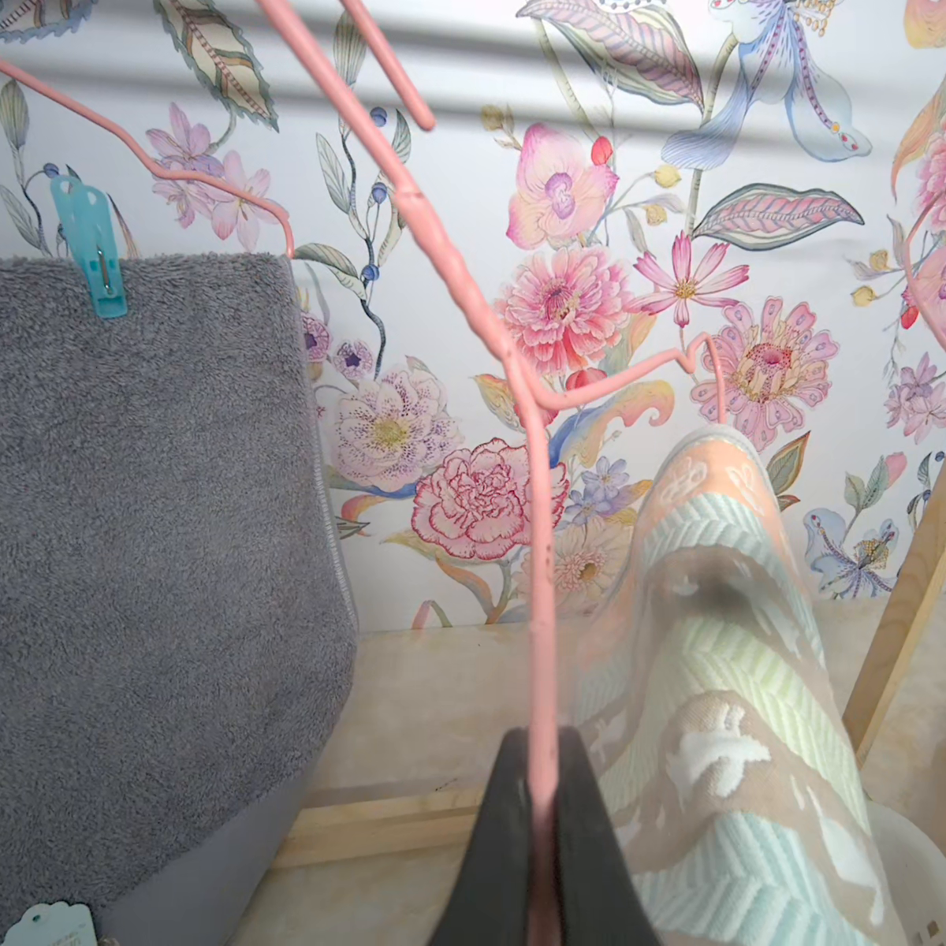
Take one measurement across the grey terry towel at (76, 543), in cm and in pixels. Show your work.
Actual span ≈ 31.0 cm
Edges: (76, 266), (76, 902)
Span in pixels = 902 - 266 = 636 px
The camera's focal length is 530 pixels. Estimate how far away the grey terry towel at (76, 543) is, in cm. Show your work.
Depth = focal length × actual span / span in pixels = 530 × 31.0 / 636 = 25.8 cm
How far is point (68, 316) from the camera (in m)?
0.24
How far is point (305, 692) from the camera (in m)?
0.37
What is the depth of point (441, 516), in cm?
53.7
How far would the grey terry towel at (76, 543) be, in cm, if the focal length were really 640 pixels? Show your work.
Depth = focal length × actual span / span in pixels = 640 × 31.0 / 636 = 31.2 cm
